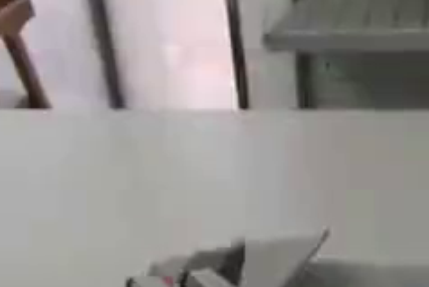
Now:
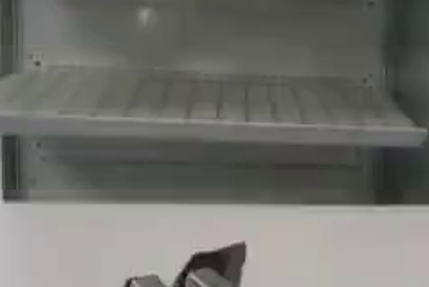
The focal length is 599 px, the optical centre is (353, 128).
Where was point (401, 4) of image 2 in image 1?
out of view
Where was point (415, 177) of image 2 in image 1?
out of view
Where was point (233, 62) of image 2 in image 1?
out of view
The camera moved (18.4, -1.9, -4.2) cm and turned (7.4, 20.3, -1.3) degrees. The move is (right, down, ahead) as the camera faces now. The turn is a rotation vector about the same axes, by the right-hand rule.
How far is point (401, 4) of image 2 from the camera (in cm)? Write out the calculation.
Same point in image 1: out of view, so can't triangulate
Depth ~ 148.1 cm
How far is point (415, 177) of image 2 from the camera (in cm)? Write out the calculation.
Same point in image 1: out of view, so can't triangulate
Depth ~ 136.2 cm
